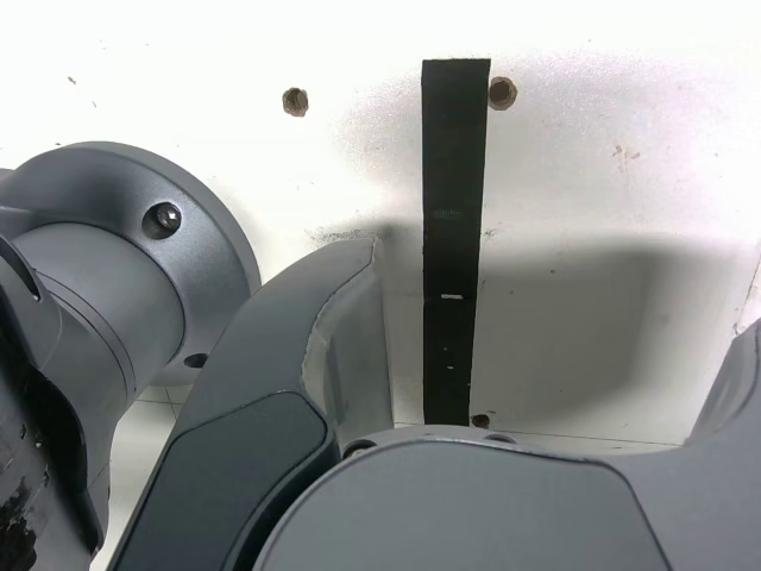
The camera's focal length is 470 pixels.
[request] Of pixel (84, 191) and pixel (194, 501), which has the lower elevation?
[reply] pixel (84, 191)
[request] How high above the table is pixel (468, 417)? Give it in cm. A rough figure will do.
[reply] approx. 0 cm
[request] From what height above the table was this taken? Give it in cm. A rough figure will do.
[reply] approx. 15 cm
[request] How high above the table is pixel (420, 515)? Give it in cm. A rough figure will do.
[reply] approx. 12 cm
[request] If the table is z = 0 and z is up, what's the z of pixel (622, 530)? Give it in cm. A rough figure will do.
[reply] approx. 12 cm
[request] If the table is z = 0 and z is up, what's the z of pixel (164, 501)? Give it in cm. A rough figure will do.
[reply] approx. 12 cm
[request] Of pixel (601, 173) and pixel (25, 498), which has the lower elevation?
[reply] pixel (601, 173)
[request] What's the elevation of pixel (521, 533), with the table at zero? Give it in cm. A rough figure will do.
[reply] approx. 12 cm
